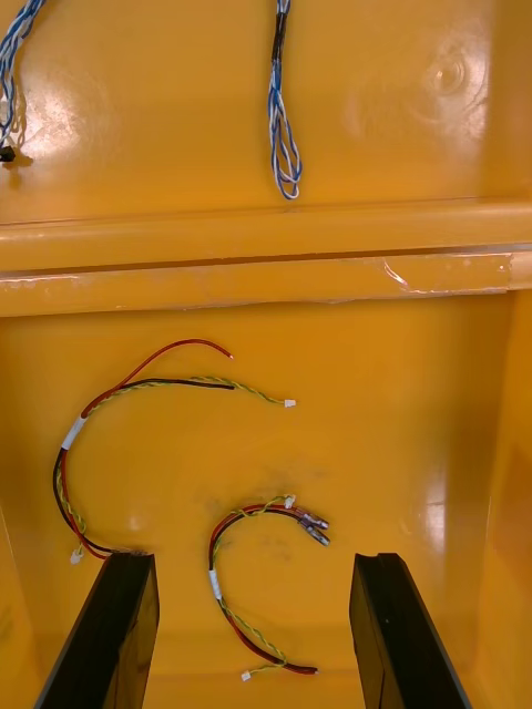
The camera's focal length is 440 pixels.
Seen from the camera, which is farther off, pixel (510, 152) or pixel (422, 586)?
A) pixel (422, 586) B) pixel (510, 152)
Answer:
A
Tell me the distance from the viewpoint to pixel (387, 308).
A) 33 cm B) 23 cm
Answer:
B
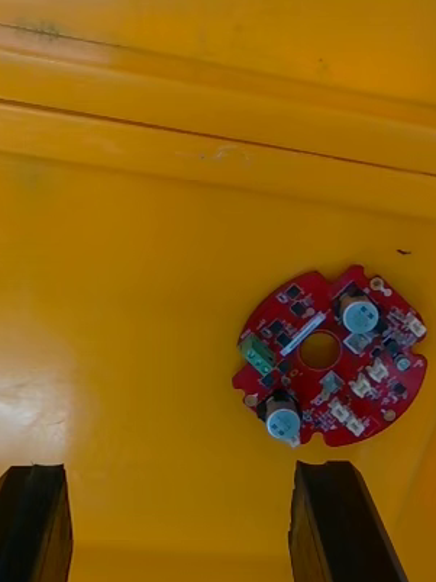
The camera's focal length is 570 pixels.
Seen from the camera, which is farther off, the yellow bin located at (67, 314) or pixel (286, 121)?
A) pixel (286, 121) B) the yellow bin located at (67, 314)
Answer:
B
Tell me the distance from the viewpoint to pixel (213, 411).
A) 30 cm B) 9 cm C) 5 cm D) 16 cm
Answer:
A
